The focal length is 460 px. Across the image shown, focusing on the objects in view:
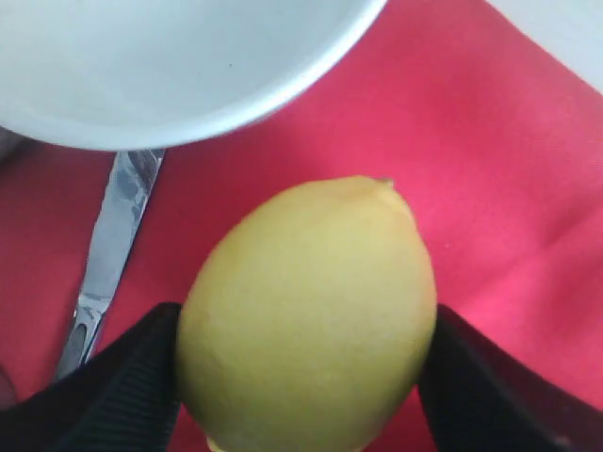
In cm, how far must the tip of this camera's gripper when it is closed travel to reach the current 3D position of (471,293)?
4.9

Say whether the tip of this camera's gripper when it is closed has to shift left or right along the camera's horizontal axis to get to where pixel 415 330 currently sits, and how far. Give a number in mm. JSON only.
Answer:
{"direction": "right", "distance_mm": 22}

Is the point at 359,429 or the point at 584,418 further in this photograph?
the point at 359,429

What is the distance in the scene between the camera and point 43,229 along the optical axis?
15.7cm

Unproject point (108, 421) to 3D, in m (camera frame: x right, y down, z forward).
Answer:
(-0.029, 0.033, 0.071)

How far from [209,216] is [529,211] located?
9.6 cm

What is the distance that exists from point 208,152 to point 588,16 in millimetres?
129

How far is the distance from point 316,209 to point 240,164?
0.056m

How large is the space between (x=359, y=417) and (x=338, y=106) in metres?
0.091

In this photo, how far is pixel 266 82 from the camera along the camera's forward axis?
0.332 ft

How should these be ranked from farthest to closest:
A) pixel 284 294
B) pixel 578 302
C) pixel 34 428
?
1. pixel 578 302
2. pixel 284 294
3. pixel 34 428

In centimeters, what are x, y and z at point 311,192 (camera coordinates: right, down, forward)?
(0.3, -0.3, 10.6)

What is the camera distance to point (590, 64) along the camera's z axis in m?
0.145

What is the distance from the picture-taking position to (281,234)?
9.8 centimetres

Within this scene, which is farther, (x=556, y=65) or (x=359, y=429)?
(x=556, y=65)

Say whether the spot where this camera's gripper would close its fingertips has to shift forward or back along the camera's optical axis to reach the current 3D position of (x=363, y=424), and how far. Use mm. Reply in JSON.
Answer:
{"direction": "back", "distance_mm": 26}

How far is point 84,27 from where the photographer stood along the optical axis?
15.4cm

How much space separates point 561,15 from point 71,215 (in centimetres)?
17.2

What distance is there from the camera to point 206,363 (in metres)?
0.092

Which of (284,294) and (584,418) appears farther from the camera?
(284,294)

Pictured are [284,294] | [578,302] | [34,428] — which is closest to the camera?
[34,428]

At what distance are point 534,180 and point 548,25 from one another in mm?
54

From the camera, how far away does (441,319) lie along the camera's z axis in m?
0.105

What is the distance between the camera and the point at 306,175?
14.6 centimetres

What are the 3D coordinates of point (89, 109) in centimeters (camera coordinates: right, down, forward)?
(-5.7, -2.6, 12.6)

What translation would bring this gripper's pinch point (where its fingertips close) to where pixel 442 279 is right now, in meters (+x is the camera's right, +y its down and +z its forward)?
(0.040, -0.013, 0.014)

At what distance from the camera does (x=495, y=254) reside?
132mm
